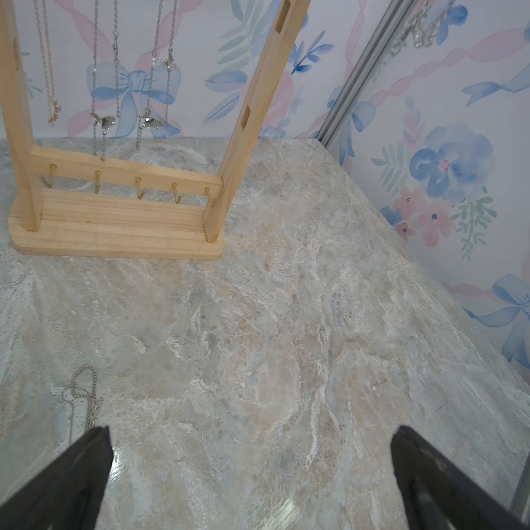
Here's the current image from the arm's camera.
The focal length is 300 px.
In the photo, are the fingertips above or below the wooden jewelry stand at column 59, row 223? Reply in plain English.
The fingertips appear below the wooden jewelry stand at column 59, row 223 in the photo.
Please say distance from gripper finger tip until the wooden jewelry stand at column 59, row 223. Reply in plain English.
From the fingertips, the distance to the wooden jewelry stand comes to 352 millimeters.
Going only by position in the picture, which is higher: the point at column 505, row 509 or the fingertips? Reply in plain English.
The fingertips are higher in the picture.
